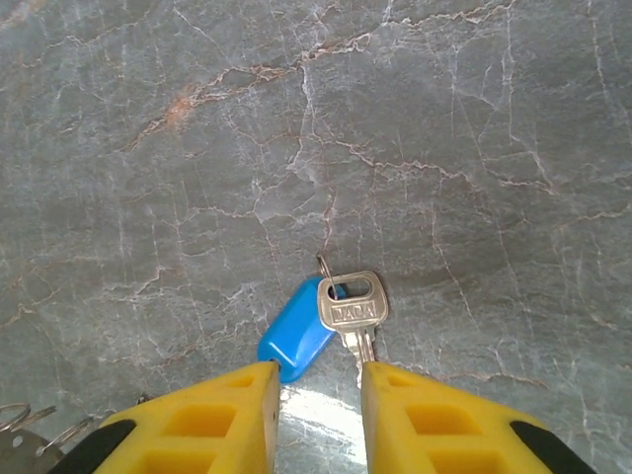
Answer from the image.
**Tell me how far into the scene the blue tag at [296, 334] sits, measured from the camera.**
0.146 meters

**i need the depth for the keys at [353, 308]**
0.140 meters

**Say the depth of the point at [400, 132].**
0.135 meters

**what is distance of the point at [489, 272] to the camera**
0.126 meters

